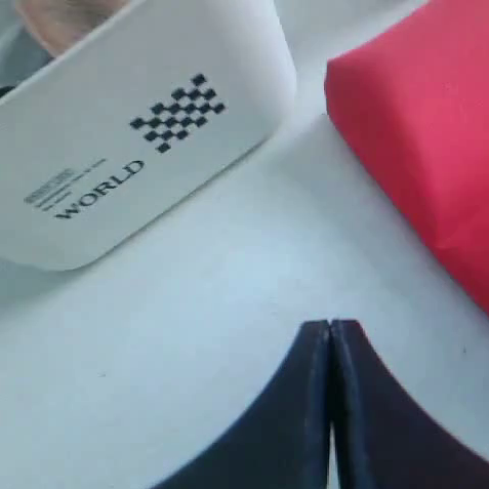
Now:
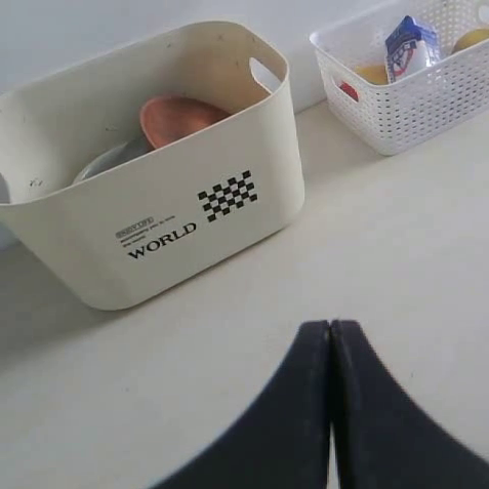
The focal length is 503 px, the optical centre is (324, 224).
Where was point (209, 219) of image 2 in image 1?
[160, 150]
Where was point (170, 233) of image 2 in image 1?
[107, 179]
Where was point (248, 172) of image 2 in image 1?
[201, 76]
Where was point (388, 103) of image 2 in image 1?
out of view
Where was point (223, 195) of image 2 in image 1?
[172, 115]
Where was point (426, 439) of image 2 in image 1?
on the gripper
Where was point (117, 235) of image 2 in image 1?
[27, 201]
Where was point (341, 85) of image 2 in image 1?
out of view
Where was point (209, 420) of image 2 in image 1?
[205, 418]
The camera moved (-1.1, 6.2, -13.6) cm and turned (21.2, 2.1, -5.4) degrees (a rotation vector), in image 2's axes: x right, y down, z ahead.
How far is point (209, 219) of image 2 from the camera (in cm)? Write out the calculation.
In image 1: (160, 150)
Lens distortion: small
Corrected for the turn = (160, 150) rotated by (-21.2, -2.1, 5.4) degrees = (137, 322)
Disparity in y = 322 − 219 = 103 px
Pixels from centre = 322 − 224 = 98 px
Depth = (focal length × move down − pixels from centre × move ahead) ÷ disparity = (503 × 6.2 − 98 × (-13.6)) ÷ 103 = (3118.6 − (-1332.8)) ÷ 103 = 4451.4 ÷ 103 = 43.2 cm
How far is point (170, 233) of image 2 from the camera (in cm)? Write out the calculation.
In image 1: (107, 179)
Lens distortion: small
Corrected for the turn = (107, 179) rotated by (-21.2, -2.1, 5.4) degrees = (74, 347)
Disparity in y = 347 − 233 = 114 px
Pixels from centre = 347 − 224 = 123 px
Depth = (focal length × move down − pixels from centre × move ahead) ÷ disparity = (503 × 6.2 − 123 × (-13.6)) ÷ 114 = (3118.6 − (-1672.8)) ÷ 114 = 4791.4 ÷ 114 = 42.0 cm
